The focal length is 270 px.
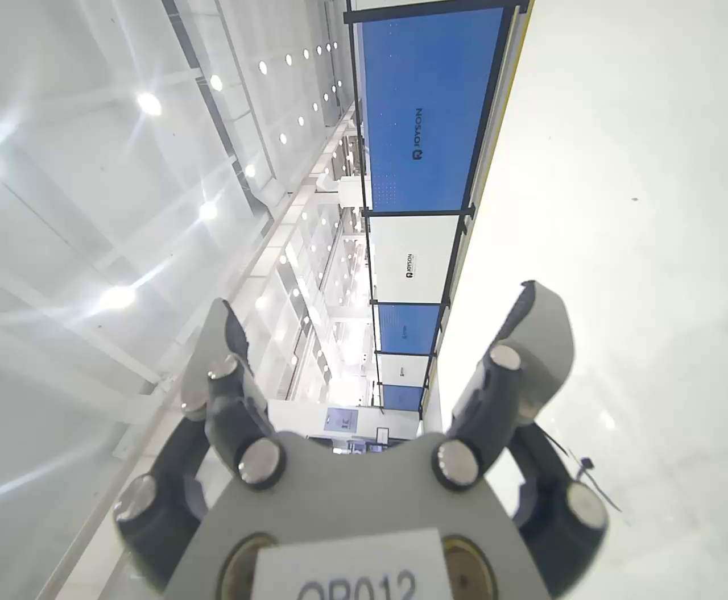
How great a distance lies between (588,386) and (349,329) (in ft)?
26.547

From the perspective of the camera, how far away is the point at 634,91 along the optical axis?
0.168m

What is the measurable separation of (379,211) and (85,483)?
5457 mm

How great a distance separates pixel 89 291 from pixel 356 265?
6073mm

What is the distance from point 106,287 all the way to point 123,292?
0.254 metres

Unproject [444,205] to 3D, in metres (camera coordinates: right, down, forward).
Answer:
(0.690, -0.732, 2.312)

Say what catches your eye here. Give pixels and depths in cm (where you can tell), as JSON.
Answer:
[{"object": "table", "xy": [625, 170], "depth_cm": 17.6}, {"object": "zip tie", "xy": [588, 466]}]

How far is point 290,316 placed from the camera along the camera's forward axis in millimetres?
7612

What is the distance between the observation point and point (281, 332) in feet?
23.736

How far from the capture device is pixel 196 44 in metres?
4.401

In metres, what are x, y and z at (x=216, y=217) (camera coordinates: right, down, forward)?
(-3.461, -1.579, 5.814)

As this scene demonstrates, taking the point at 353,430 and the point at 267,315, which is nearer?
the point at 353,430

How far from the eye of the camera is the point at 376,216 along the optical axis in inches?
95.59

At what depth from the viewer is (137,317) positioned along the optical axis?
14.910 ft

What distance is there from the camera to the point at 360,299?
8.175 metres

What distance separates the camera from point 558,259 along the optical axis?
0.248 metres

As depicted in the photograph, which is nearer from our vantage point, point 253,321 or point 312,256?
point 253,321

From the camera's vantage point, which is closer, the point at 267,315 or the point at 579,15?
the point at 579,15
